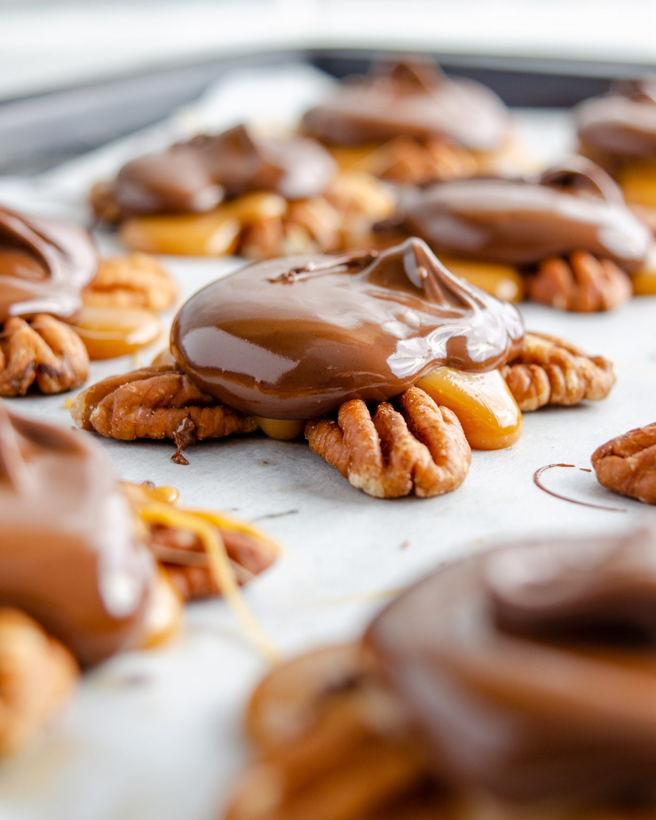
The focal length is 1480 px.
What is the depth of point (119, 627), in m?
0.145
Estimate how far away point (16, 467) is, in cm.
14.8
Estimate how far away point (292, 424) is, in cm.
19.3
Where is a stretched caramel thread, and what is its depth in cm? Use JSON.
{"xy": [215, 564], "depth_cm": 15.8}
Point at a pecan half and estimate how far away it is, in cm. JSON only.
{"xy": [154, 408], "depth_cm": 19.2}
